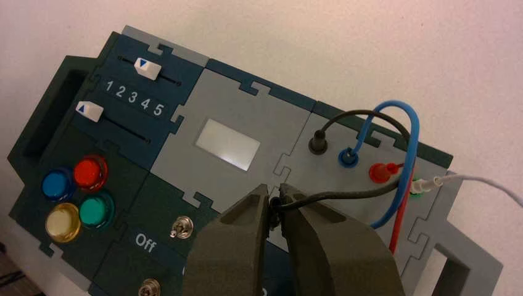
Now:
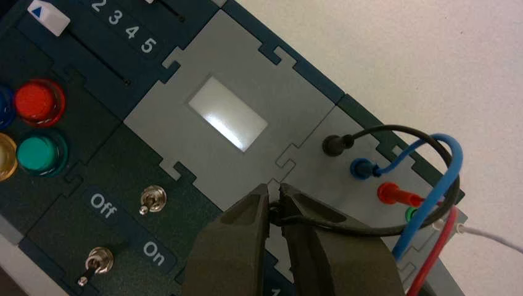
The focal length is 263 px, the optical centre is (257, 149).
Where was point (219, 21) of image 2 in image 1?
[206, 77]
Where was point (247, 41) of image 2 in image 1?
[229, 85]
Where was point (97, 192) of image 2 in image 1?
[139, 232]
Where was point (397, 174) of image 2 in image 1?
[382, 154]
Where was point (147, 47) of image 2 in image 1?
[158, 111]
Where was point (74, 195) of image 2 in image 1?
[123, 239]
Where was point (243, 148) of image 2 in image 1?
[245, 167]
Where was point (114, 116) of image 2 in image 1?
[143, 168]
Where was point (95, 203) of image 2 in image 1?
[139, 241]
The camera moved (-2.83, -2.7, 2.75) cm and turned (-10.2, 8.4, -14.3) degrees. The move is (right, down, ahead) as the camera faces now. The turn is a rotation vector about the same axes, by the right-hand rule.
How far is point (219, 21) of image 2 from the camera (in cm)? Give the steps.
Match in image 1: (206, 77)
Lens distortion: small
With the camera's turn undone = (206, 77) rotated by (10.2, -8.4, 14.3) degrees = (188, 3)
Shift in x = 188 - 219 = -31 px
Pixels from centre = 188 - 257 = -69 px
Depth = (focal length × move right - pixels from centre × move ahead) / shift = (263 × (-2.83) - (-69) × 2.75) / (-31) = (-744.29 - (-189.75)) / (-31) = -554.54 / (-31) = 17.9 cm
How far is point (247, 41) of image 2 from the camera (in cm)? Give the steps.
Match in image 1: (229, 85)
Lens distortion: small
With the camera's turn undone = (229, 85) rotated by (10.2, -8.4, 14.3) degrees = (211, 20)
Shift in x = 211 - 247 = -36 px
Pixels from centre = 211 - 257 = -46 px
Depth = (focal length × move right - pixels from centre × move ahead) / shift = (263 × (-2.83) - (-46) × 2.75) / (-36) = (-744.29 - (-126.5)) / (-36) = -617.79 / (-36) = 17.2 cm
